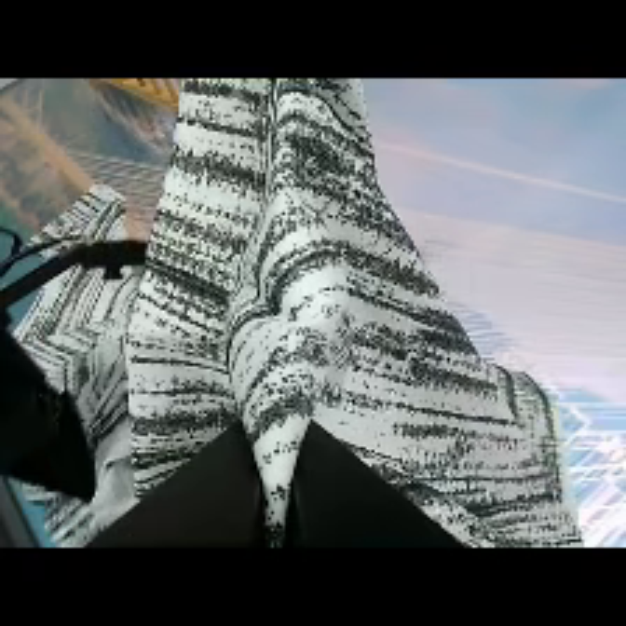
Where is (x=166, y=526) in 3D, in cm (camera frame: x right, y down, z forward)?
(-1.7, 2.9, 10.4)

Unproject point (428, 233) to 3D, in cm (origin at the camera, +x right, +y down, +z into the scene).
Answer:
(14.1, -10.2, 57.4)

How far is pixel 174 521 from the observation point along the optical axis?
0.10 meters

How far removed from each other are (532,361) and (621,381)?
0.191 ft

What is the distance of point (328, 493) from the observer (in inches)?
4.10

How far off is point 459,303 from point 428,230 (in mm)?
91

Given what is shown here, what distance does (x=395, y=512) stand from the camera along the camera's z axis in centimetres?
9.8

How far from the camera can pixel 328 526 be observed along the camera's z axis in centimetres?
9.6

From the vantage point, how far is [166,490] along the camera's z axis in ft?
0.35

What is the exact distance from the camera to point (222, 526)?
0.10 meters

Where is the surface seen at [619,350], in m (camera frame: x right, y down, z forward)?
(0.246, 0.003, 0.456)

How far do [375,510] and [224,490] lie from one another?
0.03m

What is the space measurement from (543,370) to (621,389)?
0.165 feet

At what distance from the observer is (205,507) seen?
0.10 m

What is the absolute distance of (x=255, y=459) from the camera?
12.1 cm

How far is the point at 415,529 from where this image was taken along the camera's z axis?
0.09 m
